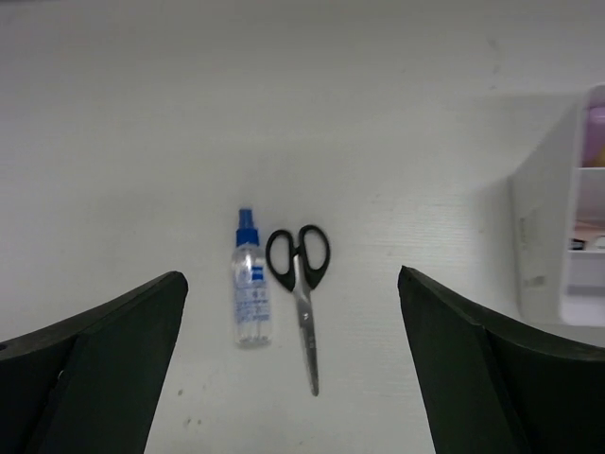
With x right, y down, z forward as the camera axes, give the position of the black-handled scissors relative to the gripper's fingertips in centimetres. [0.2, 2.8, 21.0]
